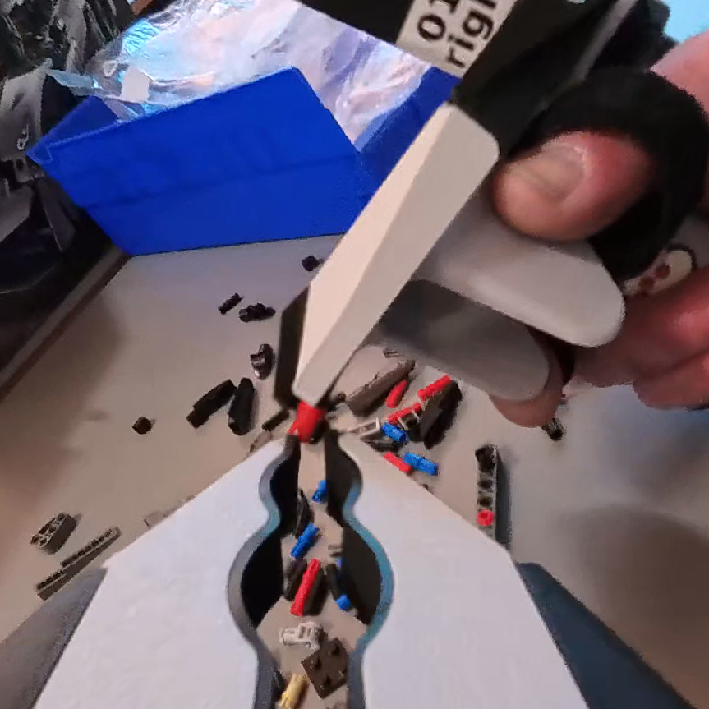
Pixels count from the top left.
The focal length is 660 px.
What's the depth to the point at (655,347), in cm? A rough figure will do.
about 18 cm
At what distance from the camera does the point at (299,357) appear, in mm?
about 136 mm
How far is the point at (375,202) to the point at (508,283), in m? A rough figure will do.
about 0.03 m
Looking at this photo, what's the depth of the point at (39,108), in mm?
about 580 mm
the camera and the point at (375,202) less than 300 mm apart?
yes
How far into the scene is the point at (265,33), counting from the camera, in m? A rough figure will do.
about 0.44 m
